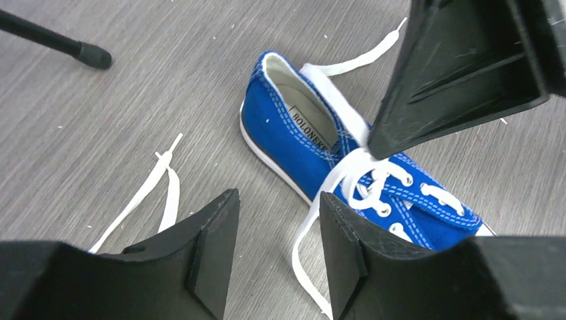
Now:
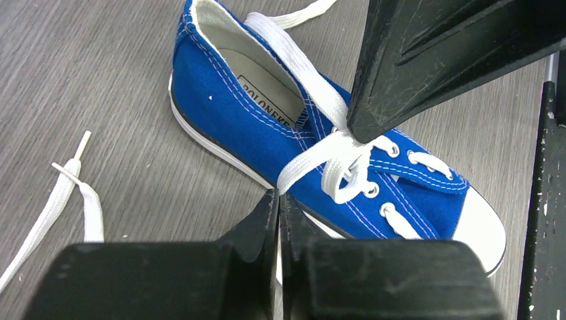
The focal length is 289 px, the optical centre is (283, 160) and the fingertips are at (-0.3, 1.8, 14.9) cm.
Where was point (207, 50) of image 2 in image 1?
[269, 88]
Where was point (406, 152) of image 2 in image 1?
[419, 183]
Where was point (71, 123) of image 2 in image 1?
[170, 126]
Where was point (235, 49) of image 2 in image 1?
[294, 87]
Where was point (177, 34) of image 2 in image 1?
[251, 75]
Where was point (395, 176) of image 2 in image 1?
[408, 203]
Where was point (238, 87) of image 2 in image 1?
[288, 115]
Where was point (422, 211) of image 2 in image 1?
[430, 237]
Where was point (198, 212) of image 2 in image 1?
[245, 206]
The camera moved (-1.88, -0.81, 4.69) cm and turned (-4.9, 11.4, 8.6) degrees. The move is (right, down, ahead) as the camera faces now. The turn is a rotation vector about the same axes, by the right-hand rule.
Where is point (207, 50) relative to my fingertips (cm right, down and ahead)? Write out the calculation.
In image 1: (269, 88)
Lens distortion: small
Without the rotation = (269, 88) rotated by (4.9, -11.4, -8.6) degrees = (196, 66)
Parallax in y = 66 - 50 = 16 px
Pixels from centre = 66 - 160 = -94 px
Depth = (focal length * move down - pixels from centre * move ahead) / parallax = (289 * (-0.81) - (-94) * 4.69) / 16 = (-234.09 - (-440.86)) / 16 = 206.77 / 16 = 12.9 cm
Right of the camera = (x - centre x) * depth / focal length = (207 - 283) * 12.9 / 289 = -3.4 cm
Down from the camera = (y - centre y) * depth / focal length = (50 - 160) * 12.9 / 289 = -4.9 cm
From the fingertips = (right, down, depth) - fingertips = (-3.4, -4.9, 12.9) - (-0.3, 1.8, 14.9) = (-3.1, -6.7, -2.0) cm
Is that point where the fingertips would close? no
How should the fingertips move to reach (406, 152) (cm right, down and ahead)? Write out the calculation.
In image 1: (419, 183)
Lens distortion: small
Without the rotation = (419, 183) rotated by (4.9, -11.4, -8.6) degrees = (354, 142)
Parallax in x = 354 - 406 = -52 px
Pixels from centre = 354 - 283 = 71 px
Depth = (focal length * move right - pixels from centre * move ahead) / parallax = (289 * (-1.88) - 71 * 4.69) / (-52) = (-543.32 - 332.99) / (-52) = -876.31 / (-52) = 16.9 cm
Right of the camera = (x - centre x) * depth / focal length = (406 - 283) * 16.9 / 289 = 7.2 cm
Down from the camera = (y - centre y) * depth / focal length = (152 - 160) * 16.9 / 289 = -0.5 cm
From the fingertips = (right, down, depth) - fingertips = (7.2, -0.5, 16.9) - (-0.3, 1.8, 14.9) = (7.5, -2.3, 2.0) cm
Is that point where the fingertips would close? no
